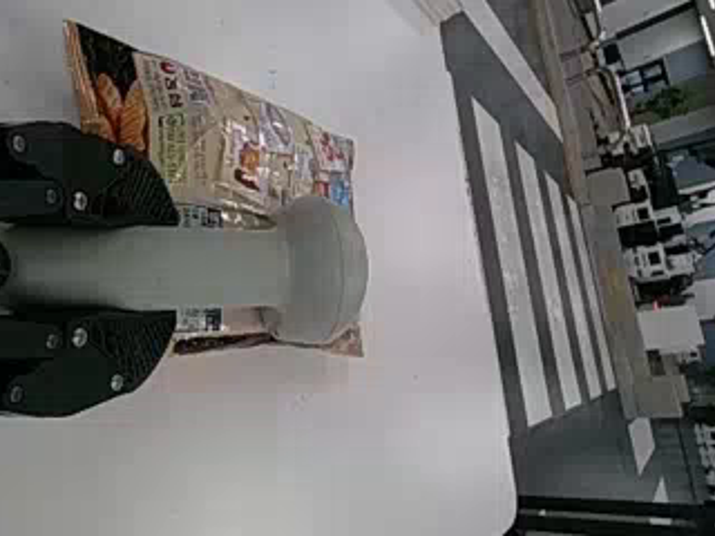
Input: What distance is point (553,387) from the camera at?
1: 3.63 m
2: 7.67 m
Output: 1: 3.63 m
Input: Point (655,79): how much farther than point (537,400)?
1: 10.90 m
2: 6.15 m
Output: 1: 10.90 m
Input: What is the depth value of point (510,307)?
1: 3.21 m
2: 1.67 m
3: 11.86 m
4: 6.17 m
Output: 1: 3.21 m
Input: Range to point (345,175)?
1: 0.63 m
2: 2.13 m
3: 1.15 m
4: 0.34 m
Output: 4: 0.34 m
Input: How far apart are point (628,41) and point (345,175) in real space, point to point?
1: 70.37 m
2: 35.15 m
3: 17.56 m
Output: 3: 17.56 m
